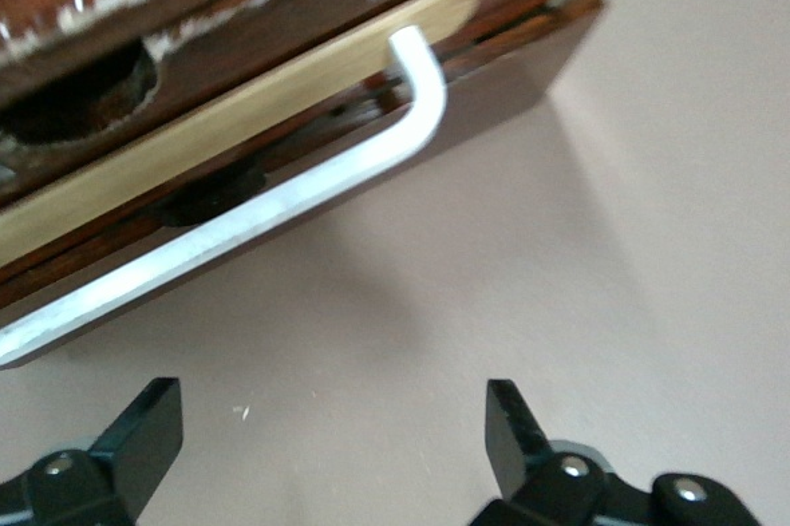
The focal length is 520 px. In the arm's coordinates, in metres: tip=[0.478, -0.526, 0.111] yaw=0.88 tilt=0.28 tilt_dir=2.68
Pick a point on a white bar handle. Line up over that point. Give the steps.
White bar handle: pixel (269, 220)
Spot straight below the gripper: (362, 365)
Error right in the image ≈ -0.012 m
Error up in the image ≈ 0.055 m
Image right, in the arm's axes = (cos(yaw), sin(yaw)) = (cos(0.88), sin(0.88)) = (0.637, 0.771)
Image up, in the arm's axes = (-sin(yaw), cos(yaw)) = (-0.771, 0.637)
Move = error right * image right + error up * image up = -0.012 * (0.637, 0.771) + 0.055 * (-0.771, 0.637) = (-0.050, 0.026) m
Target = tip + move = (0.478, -0.526) + (-0.050, 0.026) = (0.428, -0.500) m
Distance to move = sqrt((-0.050)^2 + 0.026^2) = 0.056 m
Lined up to begin with (within 0.02 m)? 0.056 >= 0.02, so no
